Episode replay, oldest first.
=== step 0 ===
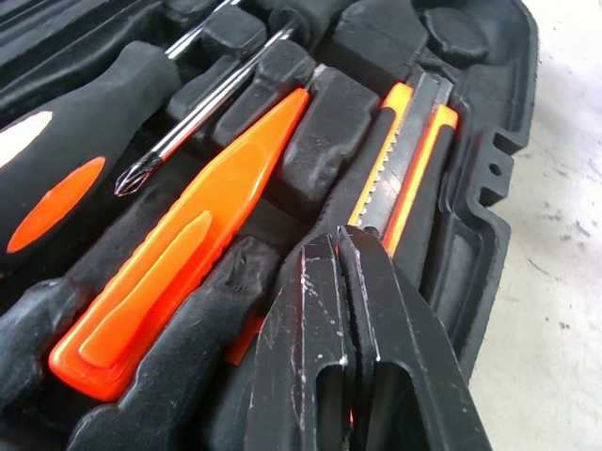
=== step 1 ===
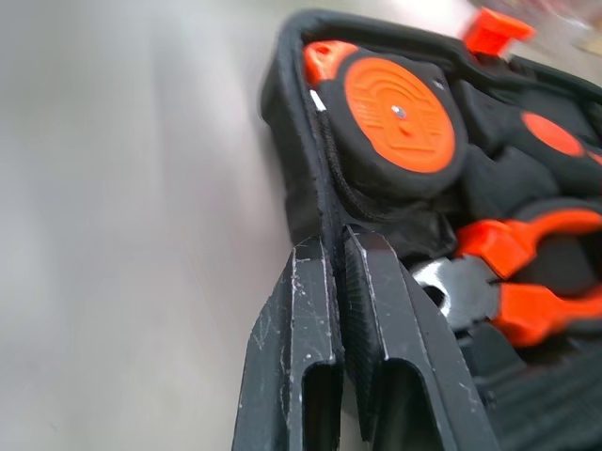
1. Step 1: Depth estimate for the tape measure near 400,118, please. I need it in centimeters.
11.5 centimeters
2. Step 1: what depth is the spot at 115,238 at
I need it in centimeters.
9.9 centimeters
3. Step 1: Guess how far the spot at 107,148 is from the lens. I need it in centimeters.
10.7 centimeters
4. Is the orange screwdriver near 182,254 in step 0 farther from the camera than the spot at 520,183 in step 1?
nope
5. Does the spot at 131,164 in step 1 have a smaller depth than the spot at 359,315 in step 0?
nope
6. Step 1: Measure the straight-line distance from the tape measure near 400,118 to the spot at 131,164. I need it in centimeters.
8.2 centimeters
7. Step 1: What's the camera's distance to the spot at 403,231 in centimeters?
10.9 centimeters
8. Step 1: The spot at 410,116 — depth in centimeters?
11.8 centimeters
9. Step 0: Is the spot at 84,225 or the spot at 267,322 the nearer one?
the spot at 267,322
